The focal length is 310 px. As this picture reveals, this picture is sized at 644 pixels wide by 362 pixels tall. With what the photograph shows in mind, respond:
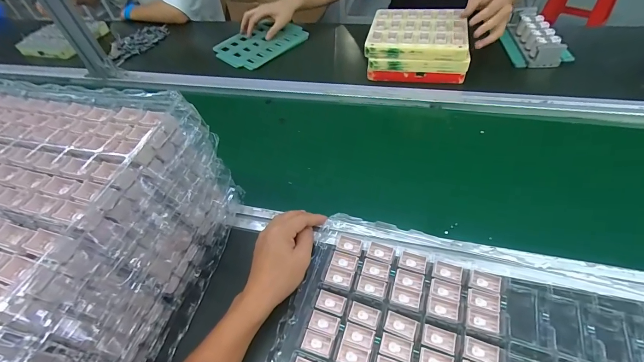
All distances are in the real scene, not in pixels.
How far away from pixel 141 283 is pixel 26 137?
0.226 m

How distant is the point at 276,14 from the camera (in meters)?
0.830

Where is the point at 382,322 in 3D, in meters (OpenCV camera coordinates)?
(0.069, 0.163, 0.361)

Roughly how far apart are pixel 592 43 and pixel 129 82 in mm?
1111

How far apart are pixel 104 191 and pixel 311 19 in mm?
1996

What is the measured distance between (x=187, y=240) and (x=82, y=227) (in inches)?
5.35

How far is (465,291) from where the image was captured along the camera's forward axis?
1.220 ft

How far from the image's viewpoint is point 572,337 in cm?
34.2

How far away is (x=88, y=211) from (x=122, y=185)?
40 mm

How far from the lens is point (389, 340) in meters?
0.354

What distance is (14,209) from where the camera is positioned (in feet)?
0.972

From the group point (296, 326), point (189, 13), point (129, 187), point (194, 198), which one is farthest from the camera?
point (189, 13)

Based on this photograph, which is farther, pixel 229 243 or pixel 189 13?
pixel 189 13

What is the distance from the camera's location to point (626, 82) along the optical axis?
2.034ft

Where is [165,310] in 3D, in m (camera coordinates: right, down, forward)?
(-0.189, 0.156, 0.379)

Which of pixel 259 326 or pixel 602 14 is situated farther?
pixel 602 14

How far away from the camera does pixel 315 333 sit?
0.367m

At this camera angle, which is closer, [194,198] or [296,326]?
[296,326]

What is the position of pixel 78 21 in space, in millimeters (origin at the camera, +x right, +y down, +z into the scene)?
(-567, -370, 730)

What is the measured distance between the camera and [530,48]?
681mm

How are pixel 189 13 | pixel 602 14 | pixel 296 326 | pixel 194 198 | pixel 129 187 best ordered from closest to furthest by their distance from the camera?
pixel 129 187, pixel 296 326, pixel 194 198, pixel 189 13, pixel 602 14

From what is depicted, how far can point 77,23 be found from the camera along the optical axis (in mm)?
732

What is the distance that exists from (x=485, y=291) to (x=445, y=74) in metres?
0.448
